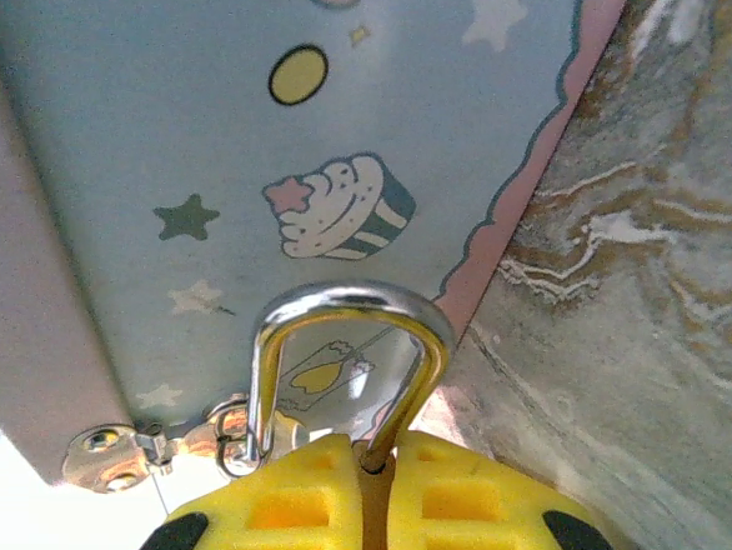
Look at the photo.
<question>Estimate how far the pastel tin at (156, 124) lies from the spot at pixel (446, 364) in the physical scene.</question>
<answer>Best guess: 5 cm.</answer>
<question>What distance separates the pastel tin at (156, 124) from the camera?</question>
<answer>Roughly 5 cm.</answer>
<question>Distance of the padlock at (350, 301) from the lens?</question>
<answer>Looks like 6 cm.</answer>
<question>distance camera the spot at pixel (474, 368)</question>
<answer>9 cm or so.</answer>
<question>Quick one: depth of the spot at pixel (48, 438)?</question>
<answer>7 cm.</answer>
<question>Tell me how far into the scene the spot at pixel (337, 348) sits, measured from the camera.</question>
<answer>8 cm.</answer>
